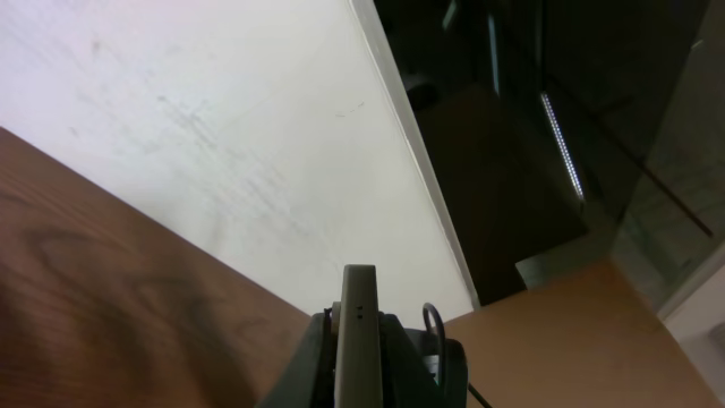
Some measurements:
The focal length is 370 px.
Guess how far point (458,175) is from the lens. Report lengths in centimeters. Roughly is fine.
73 cm

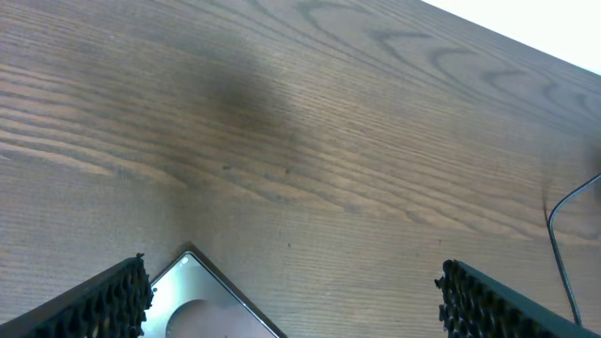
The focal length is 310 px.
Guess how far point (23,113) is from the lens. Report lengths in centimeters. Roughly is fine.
25 cm

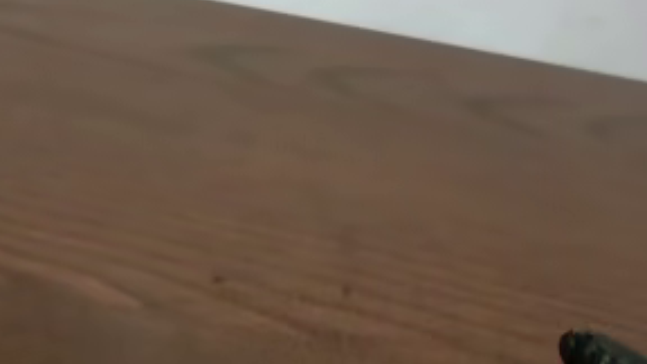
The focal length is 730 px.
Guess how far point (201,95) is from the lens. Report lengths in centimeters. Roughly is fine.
48 cm

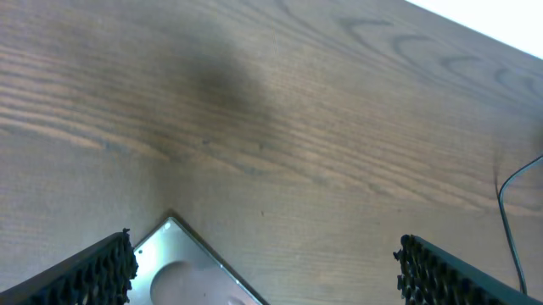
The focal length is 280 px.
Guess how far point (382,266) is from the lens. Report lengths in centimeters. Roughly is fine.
33 cm

